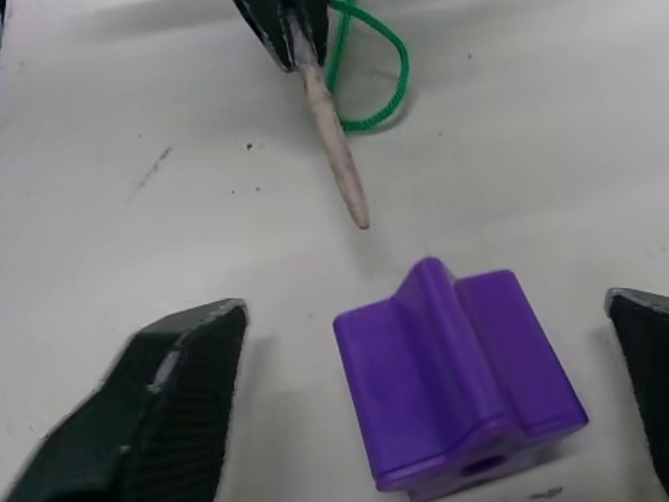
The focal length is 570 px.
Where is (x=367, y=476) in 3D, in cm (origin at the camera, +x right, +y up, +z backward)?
(0.6, -3.8, -9.6)

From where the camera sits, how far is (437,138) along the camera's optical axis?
0.459 ft

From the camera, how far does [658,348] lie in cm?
8.2

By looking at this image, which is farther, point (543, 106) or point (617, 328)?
point (543, 106)

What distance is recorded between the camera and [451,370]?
0.077 meters

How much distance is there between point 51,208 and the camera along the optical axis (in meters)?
0.140

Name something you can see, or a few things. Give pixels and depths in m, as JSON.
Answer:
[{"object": "block", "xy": [463, 389], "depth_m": 0.075}]

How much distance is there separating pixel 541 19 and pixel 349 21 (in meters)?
0.056

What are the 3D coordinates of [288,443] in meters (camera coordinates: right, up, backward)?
(-0.008, -0.034, -0.100)

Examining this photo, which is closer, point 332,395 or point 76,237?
point 332,395

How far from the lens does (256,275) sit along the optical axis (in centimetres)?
12.2

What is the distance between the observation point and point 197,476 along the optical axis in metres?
0.081

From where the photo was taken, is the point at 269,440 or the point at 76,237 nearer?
the point at 269,440

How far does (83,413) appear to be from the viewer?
66 mm

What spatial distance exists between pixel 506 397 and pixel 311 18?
8.5 cm

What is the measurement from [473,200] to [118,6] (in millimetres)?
134

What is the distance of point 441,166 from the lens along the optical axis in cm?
13.5

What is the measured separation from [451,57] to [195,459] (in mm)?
125
